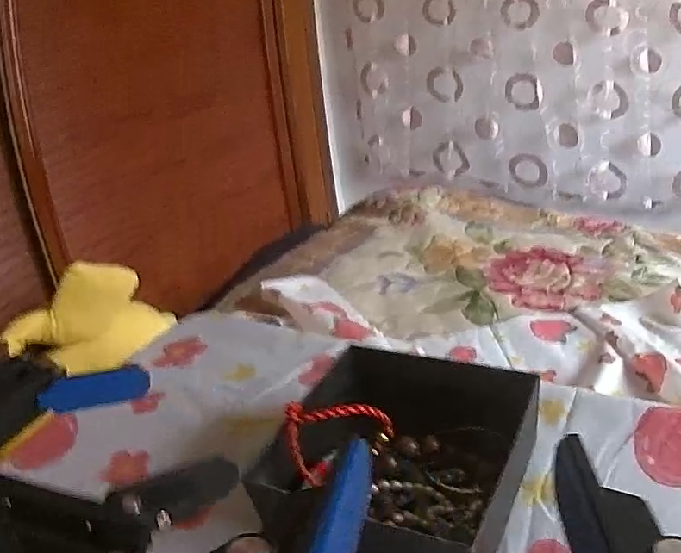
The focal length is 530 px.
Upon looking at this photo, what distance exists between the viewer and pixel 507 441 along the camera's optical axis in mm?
298

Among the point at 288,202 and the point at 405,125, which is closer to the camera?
the point at 288,202

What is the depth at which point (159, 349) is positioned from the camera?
0.519 metres

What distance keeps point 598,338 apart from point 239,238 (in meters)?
0.866

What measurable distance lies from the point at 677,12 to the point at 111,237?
186.9 centimetres

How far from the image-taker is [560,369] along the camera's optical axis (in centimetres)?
77.5

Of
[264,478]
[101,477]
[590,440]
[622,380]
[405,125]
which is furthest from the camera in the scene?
[405,125]

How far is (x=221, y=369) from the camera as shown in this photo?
0.464 m

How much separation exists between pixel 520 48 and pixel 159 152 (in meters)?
1.426

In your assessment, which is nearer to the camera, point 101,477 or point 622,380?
point 101,477

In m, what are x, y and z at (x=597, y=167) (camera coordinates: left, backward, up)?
(-0.972, -1.850, 0.440)

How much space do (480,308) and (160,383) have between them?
67.6cm

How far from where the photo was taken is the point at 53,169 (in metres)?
0.850

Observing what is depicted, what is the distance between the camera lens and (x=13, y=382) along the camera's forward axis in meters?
0.217

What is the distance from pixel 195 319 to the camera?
0.562m

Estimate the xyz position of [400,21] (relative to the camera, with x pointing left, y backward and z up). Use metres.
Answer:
(-0.201, -2.028, 1.062)

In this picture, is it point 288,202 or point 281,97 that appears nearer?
point 281,97

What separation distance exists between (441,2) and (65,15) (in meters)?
1.545

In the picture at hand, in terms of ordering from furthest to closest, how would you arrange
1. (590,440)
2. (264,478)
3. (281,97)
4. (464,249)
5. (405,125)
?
(405,125), (281,97), (464,249), (590,440), (264,478)

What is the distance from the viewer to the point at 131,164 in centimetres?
100.9

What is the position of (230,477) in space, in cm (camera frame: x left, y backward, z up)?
(4.6, -19.4, -7.6)

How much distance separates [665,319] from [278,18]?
3.785ft

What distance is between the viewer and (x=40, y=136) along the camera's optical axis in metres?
0.815
